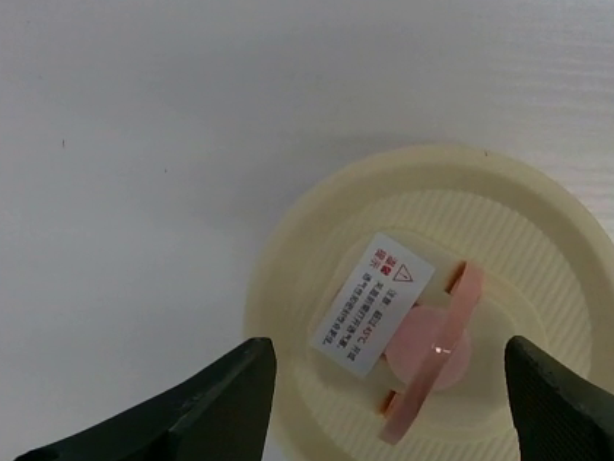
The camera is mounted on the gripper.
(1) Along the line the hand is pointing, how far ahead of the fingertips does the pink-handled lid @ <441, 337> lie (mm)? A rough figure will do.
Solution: 9 mm.
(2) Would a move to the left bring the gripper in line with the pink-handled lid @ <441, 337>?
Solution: No.
